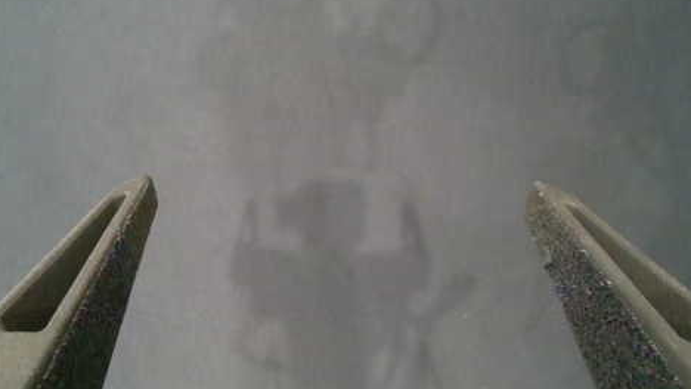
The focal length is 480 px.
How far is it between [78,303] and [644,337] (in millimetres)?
96

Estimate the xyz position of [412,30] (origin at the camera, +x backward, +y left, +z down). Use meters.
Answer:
(-0.323, -0.043, -0.108)

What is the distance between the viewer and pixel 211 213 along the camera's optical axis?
0.322 meters

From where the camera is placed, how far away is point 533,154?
1.091 feet

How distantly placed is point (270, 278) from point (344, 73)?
148 millimetres

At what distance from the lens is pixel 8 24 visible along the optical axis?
0.305 m

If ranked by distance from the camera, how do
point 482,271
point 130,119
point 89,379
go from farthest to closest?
point 482,271
point 130,119
point 89,379

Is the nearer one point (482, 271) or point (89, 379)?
point (89, 379)

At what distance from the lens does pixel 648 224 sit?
0.339m

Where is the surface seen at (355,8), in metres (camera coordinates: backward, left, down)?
(-0.320, -0.005, -0.122)

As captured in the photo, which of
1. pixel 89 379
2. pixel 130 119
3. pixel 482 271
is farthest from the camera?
pixel 482 271

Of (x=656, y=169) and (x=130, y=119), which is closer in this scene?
(x=130, y=119)

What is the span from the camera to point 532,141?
1.089 ft

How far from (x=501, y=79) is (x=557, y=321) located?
16.9cm

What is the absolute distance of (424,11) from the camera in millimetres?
323

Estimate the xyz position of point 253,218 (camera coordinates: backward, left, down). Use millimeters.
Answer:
(-324, 64, 16)

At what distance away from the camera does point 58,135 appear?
311mm

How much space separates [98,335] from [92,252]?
0.055 feet

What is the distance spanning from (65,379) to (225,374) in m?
0.277

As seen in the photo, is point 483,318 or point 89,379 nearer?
point 89,379

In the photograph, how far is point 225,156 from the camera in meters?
0.320

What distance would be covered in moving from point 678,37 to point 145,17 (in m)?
0.351

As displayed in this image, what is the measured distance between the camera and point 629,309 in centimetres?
8.9
